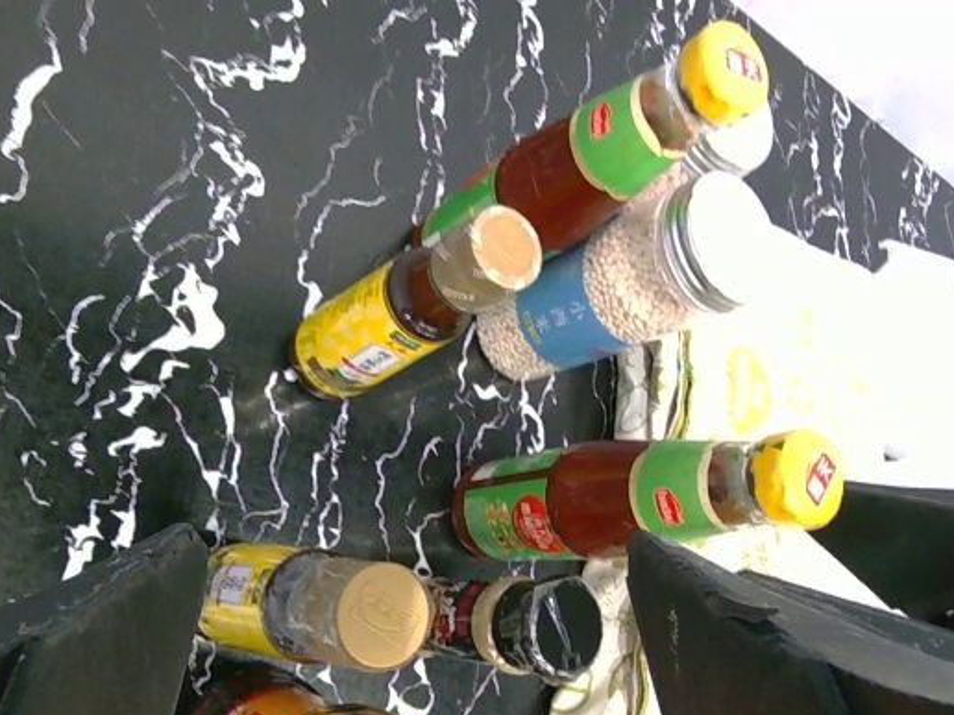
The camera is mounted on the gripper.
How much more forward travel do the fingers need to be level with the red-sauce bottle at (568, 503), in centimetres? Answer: 9.8
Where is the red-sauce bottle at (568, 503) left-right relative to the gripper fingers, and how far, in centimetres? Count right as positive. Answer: 6.0
